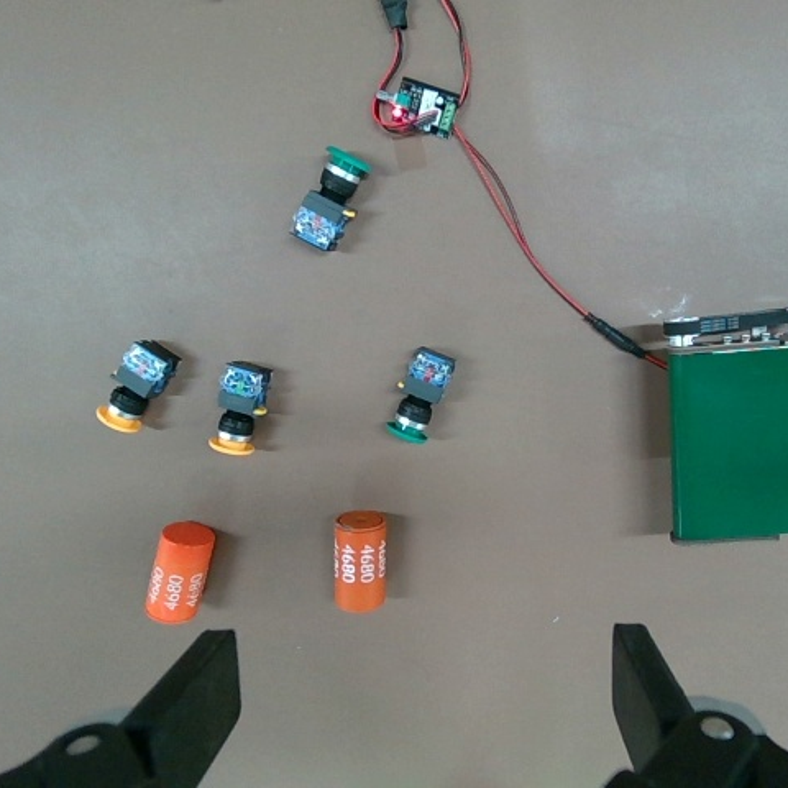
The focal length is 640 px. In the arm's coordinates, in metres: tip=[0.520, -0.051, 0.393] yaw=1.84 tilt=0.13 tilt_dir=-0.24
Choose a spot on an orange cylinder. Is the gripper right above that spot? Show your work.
Orange cylinder: pixel (360, 534)
Where the gripper would land: (487, 379)
Error right in the picture ≈ -0.109 m
Error up in the picture ≈ -0.127 m
Picture right, in the arm's axes = (cos(yaw), sin(yaw)) = (cos(1.84), sin(1.84)) = (-0.266, 0.964)
Picture up, in the arm's axes = (-sin(yaw), cos(yaw)) = (-0.964, -0.266)
Move = error right × picture right + error up × picture up = -0.109 × (-0.266, 0.964) + (-0.127) × (-0.964, -0.266) = (0.151, -0.071) m
New position = tip + move = (0.520, -0.051) + (0.151, -0.071) = (0.671, -0.122) m
Distance to move = √(0.151² + (-0.071)²) = 0.167 m
Lined up (within 0.02 m)? 0.167 ≥ 0.02, so no
